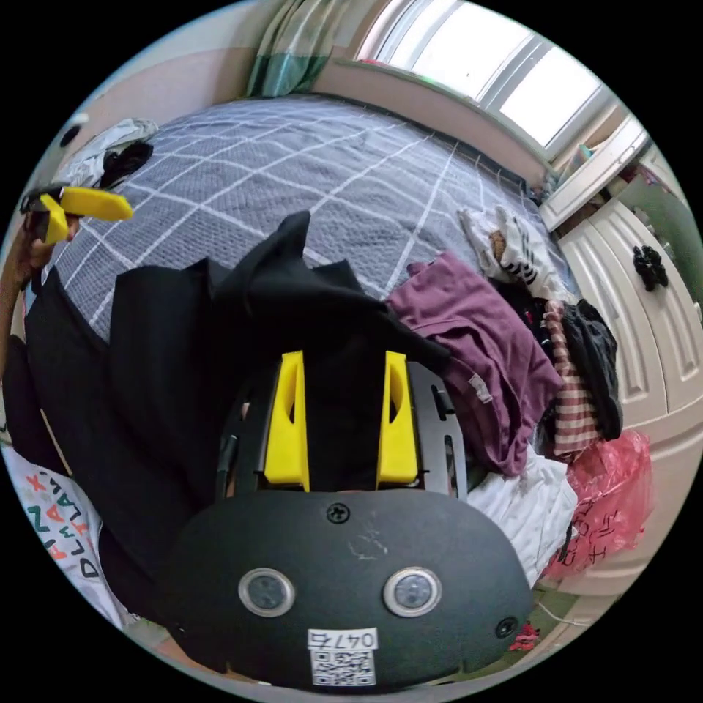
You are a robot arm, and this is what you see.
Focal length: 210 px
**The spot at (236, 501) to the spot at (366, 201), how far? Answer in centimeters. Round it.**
Approximately 49 cm.

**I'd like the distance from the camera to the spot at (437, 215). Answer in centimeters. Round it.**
Approximately 42 cm.

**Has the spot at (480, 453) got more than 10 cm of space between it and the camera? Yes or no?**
Yes.

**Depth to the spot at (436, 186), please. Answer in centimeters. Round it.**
Approximately 50 cm.

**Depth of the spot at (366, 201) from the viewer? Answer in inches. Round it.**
Approximately 14 in.

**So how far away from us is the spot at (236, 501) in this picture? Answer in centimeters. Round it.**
Approximately 4 cm.

